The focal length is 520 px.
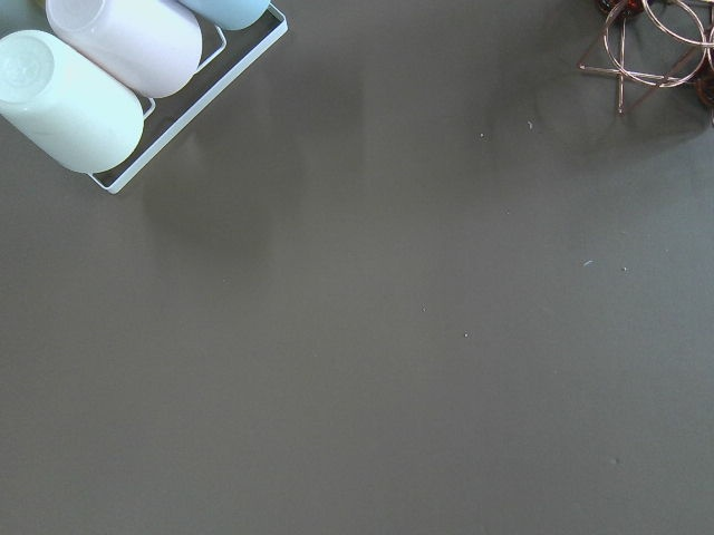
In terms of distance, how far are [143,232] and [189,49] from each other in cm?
16.3

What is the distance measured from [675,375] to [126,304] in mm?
474

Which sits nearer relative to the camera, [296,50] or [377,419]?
[377,419]

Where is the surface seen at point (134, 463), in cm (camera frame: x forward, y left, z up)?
(42.6, 18.3, -15.8)

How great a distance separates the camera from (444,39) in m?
0.49

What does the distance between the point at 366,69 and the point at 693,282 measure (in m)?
0.35

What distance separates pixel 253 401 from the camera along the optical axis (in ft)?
1.43

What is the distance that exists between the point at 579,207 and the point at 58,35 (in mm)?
422

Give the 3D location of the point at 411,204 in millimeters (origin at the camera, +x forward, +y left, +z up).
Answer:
(463, -48, 59)

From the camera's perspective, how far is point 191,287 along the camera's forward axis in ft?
1.47

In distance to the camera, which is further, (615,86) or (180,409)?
(615,86)

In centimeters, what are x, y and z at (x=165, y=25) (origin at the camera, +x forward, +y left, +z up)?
(35.8, 13.3, 17.0)

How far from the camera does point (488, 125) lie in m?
0.47

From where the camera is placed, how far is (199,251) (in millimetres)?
454

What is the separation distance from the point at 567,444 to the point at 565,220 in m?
0.19

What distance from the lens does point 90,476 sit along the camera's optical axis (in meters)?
0.42

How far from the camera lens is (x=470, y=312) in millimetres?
449

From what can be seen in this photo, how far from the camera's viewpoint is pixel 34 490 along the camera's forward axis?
42.1 centimetres

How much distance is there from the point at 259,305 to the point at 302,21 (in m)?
0.27

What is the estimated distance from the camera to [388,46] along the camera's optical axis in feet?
1.59
